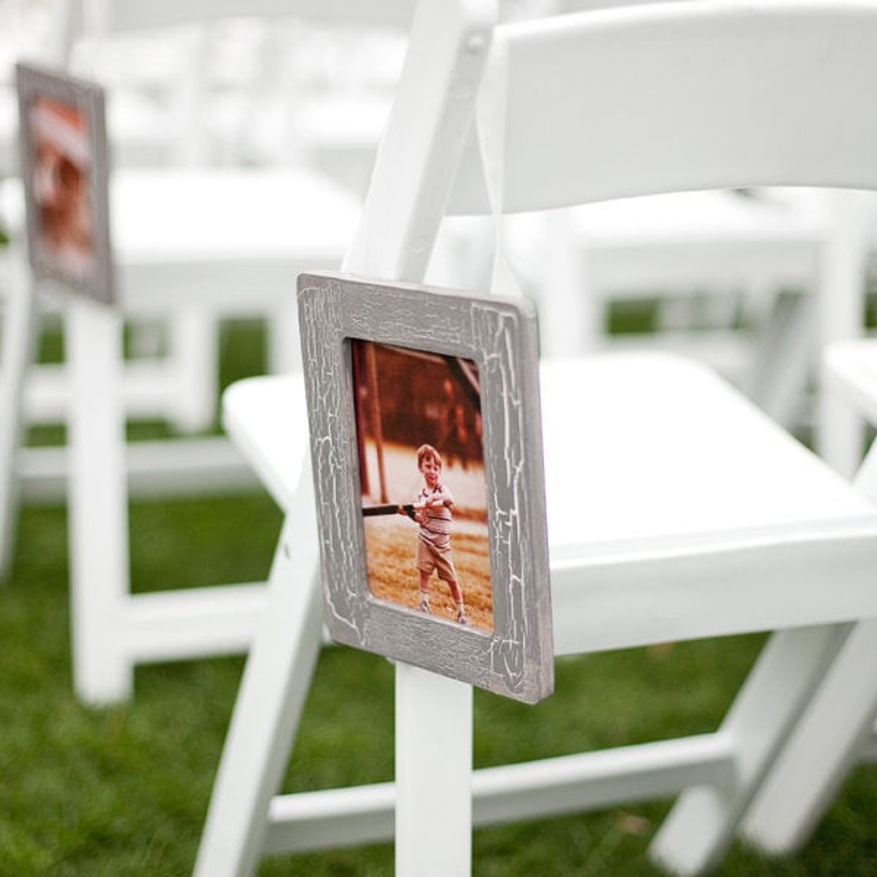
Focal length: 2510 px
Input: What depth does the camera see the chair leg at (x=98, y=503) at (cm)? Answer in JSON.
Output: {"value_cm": 236.2}
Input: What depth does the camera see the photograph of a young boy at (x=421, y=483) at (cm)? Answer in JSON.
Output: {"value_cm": 133.6}
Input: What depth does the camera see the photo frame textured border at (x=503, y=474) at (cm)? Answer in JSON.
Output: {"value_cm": 129.2}
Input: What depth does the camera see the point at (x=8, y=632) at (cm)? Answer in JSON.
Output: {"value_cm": 260.8}
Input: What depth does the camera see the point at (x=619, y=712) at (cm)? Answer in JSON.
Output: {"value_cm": 242.5}
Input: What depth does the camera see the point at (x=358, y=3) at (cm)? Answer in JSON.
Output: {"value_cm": 222.4}
